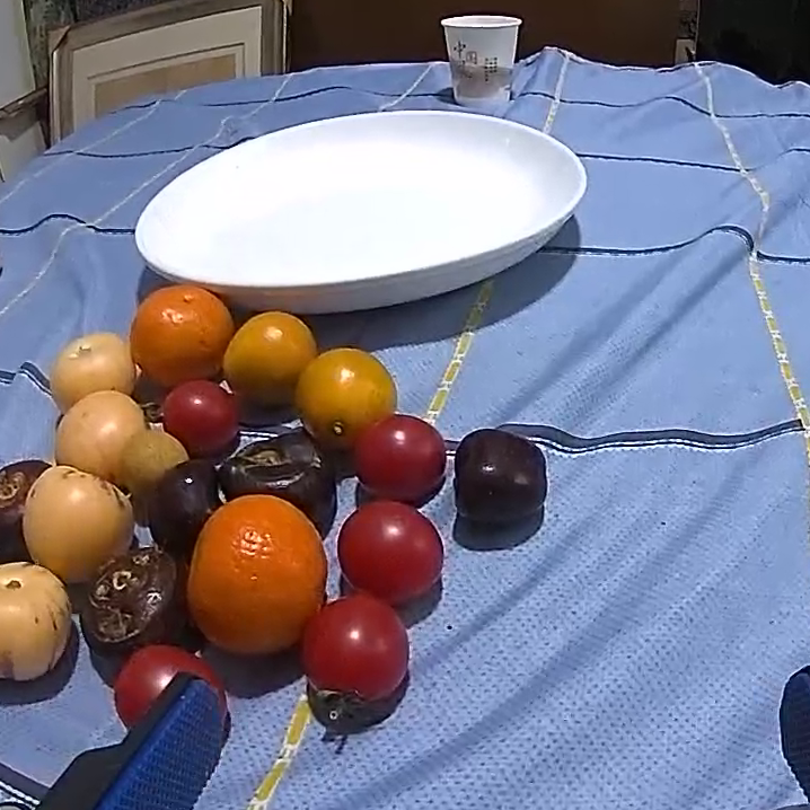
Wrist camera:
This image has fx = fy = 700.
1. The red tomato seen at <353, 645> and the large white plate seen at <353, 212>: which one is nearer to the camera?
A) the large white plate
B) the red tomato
B
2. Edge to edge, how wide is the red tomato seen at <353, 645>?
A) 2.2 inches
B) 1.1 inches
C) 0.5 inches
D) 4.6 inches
B
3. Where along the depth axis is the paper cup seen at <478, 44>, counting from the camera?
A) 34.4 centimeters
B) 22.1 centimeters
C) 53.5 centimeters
C
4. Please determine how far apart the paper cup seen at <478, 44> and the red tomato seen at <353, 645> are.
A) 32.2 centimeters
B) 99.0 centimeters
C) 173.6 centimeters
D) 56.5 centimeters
D
